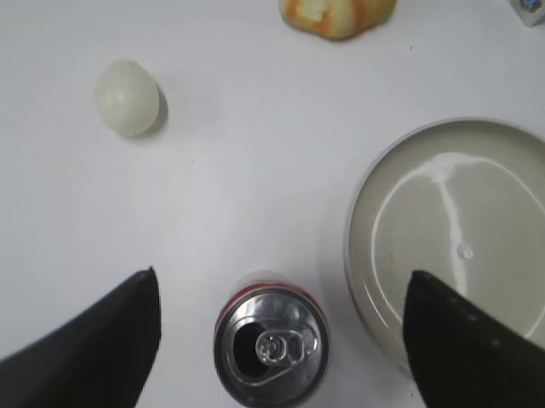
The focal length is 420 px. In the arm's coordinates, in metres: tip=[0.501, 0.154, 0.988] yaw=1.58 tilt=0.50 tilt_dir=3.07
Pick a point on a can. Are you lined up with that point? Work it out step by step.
Can: pixel (271, 333)
Where the gripper would land: (270, 278)
Error right in the picture ≈ 0.000 m
Error up in the picture ≈ -0.025 m
Picture right, in the arm's axes = (cos(yaw), sin(yaw)) = (cos(1.58), sin(1.58)) = (-0.009, 1.000)
Picture up, in the arm's axes = (-sin(yaw), cos(yaw)) = (-1.000, -0.009)
Move = error right × picture right + error up × picture up = 0.000 × (-0.009, 1.000) + (-0.025) × (-1.000, -0.009) = (0.025, 0.000) m
New position = tip + move = (0.501, 0.154) + (0.025, 0.000) = (0.526, 0.154) m
Distance to move = √(0.025² + 0.000²) = 0.025 m
Lined up (within 0.02 m)? 0.025 ≥ 0.02, so no
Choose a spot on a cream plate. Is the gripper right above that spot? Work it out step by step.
Cream plate: pixel (449, 206)
Where the gripper would land: (270, 278)
Error right in the picture ≈ 0.149 m
Error up in the picture ≈ 0.048 m
Picture right, in the arm's axes = (cos(yaw), sin(yaw)) = (cos(1.58), sin(1.58)) = (-0.009, 1.000)
Picture up, in the arm's axes = (-sin(yaw), cos(yaw)) = (-1.000, -0.009)
Move = error right × picture right + error up × picture up = 0.149 × (-0.009, 1.000) + 0.048 × (-1.000, -0.009) = (-0.049, 0.149) m
New position = tip + move = (0.501, 0.154) + (-0.049, 0.149) = (0.452, 0.303) m
Distance to move = √((-0.049)² + 0.149²) = 0.157 m
Lined up (within 0.02 m)? 0.157 ≥ 0.02, so no
